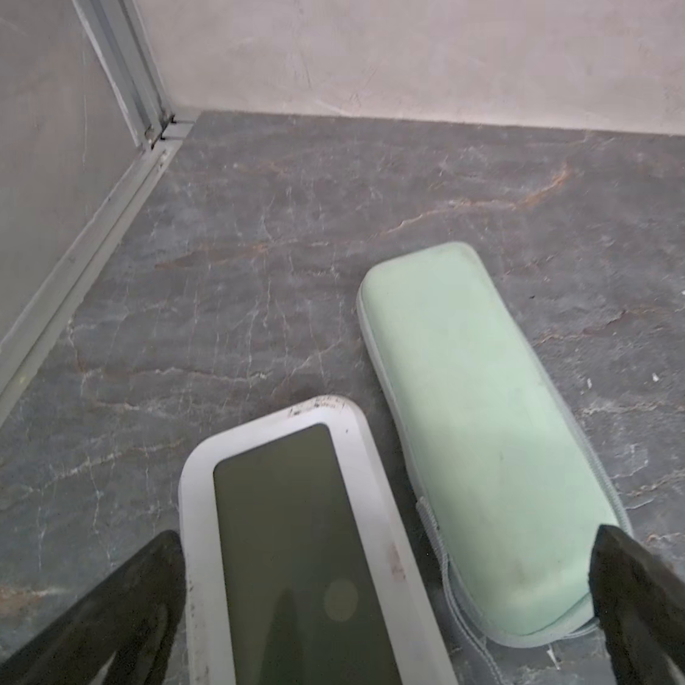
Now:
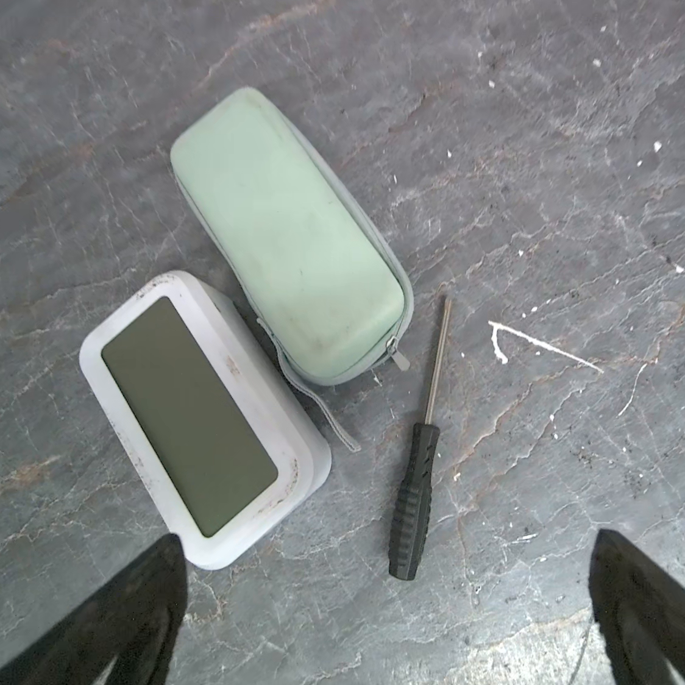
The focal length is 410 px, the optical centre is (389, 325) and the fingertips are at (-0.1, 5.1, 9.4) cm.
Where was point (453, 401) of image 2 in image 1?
out of view
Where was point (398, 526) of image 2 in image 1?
out of view
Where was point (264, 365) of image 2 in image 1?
[417, 573]
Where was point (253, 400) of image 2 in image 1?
[418, 633]
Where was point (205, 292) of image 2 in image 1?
[371, 438]
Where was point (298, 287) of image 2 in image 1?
[497, 478]
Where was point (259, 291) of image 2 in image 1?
[447, 463]
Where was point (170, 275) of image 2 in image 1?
[339, 400]
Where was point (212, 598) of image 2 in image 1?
out of view
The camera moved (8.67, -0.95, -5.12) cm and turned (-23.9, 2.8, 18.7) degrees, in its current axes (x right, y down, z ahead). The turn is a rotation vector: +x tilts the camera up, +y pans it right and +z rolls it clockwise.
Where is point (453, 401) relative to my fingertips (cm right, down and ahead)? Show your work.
Same point in image 1: out of view, so can't triangulate
Estimated depth ≈ 24.1 cm
Right of the camera ≈ 3.8 cm
Down from the camera ≈ 4.2 cm
Offset = (right, down, depth) - fingertips = (3.8, 4.2, 24.1) - (-0.1, 5.1, 9.4) = (3.9, -0.9, 14.7) cm
Would closing now pinch that exact spot? no
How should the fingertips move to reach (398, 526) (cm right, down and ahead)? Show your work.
Same point in image 1: out of view, so can't triangulate
Estimated depth ≈ 21.2 cm
Right of the camera ≈ 0.5 cm
Down from the camera ≈ 9.8 cm
Offset = (right, down, depth) - fingertips = (0.5, 9.8, 21.2) - (-0.1, 5.1, 9.4) = (0.6, 4.7, 11.8) cm
Would closing now pinch that exact spot? no
